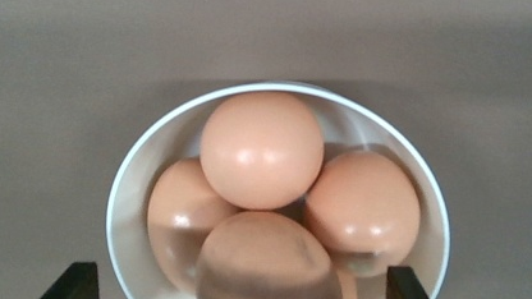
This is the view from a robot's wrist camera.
What vertical jog, in the gripper's own frame, puts the fingertips in line with the orange-brown egg near (x=187, y=208)? Give it in inches. Use signs: + is up.

0.7

From the camera, how far is the orange-brown egg near (x=187, y=208)? Give it in inches.

7.0

Is the gripper to the left of the orange-brown egg near (x=187, y=208) in the image? Answer yes or no.

No

